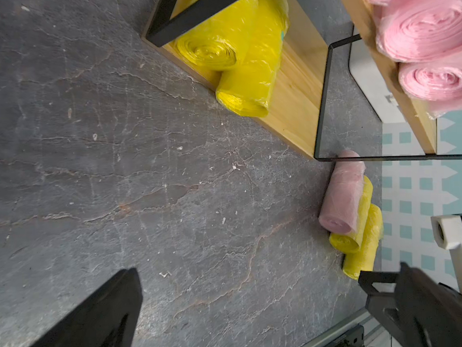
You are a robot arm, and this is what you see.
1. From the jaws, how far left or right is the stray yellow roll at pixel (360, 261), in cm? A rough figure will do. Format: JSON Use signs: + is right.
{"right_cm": 17}
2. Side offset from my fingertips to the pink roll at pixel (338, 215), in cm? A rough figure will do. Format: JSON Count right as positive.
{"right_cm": 11}
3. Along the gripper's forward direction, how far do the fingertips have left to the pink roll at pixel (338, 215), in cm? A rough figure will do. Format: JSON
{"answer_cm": 25}
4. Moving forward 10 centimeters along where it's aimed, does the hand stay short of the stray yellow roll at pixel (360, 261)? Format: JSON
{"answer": true}
